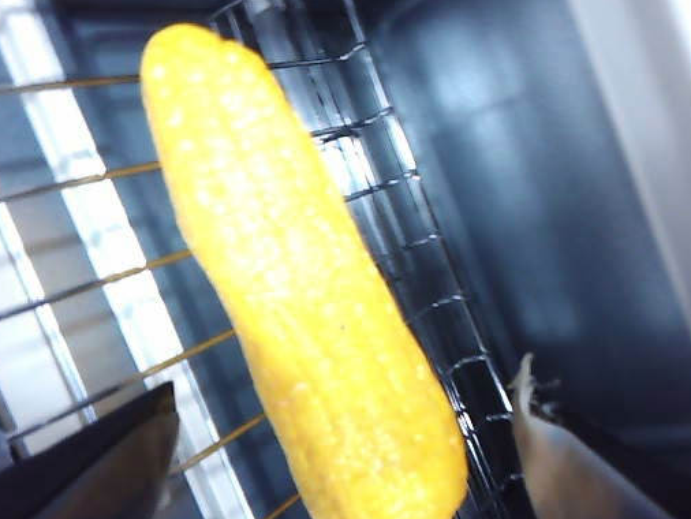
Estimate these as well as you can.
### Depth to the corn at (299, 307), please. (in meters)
I'd estimate 0.136 meters.

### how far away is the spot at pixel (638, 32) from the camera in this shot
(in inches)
Looks like 3.4 inches.

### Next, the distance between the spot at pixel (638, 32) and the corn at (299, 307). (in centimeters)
About 8.3 centimeters.

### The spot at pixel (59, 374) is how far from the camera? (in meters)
It's roughly 0.202 meters from the lens.

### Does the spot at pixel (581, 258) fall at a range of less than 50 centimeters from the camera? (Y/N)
Y

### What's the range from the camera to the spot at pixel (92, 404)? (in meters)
Close to 0.202 meters.

